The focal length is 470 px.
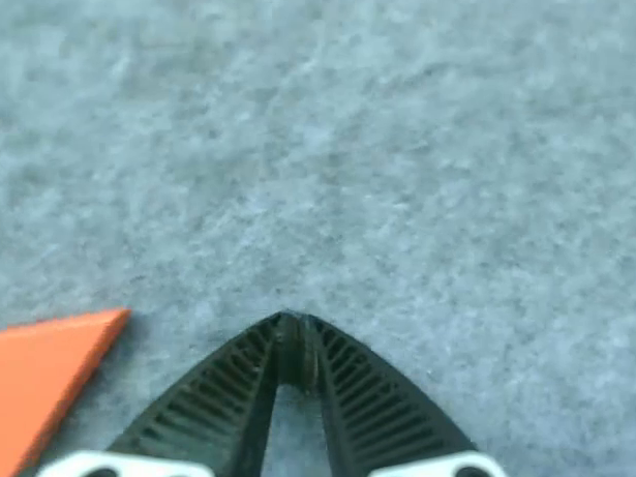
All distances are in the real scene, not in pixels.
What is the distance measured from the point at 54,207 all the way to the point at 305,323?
68mm

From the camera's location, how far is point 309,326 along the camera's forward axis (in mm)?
113

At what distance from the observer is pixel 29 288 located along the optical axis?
119mm

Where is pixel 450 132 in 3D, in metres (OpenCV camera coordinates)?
(0.032, -0.026, 0.112)

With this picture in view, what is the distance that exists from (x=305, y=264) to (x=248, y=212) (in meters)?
0.02

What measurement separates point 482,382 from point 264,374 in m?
0.06

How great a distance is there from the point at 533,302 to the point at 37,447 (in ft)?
0.42

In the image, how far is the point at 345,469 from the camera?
7.9 cm

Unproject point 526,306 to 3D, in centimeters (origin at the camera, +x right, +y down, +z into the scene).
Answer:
(5.3, 1.7, 11.7)

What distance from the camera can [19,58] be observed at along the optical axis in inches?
4.48

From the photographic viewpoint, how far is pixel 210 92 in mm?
113

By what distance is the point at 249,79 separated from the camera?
0.11 m

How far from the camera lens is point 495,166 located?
0.370 ft

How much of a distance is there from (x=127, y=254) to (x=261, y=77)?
0.179ft

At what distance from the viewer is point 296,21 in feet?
0.36

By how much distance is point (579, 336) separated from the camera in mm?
117

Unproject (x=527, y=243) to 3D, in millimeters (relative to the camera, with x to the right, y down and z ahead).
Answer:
(52, 1, 115)

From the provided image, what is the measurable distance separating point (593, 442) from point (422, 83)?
0.10 metres
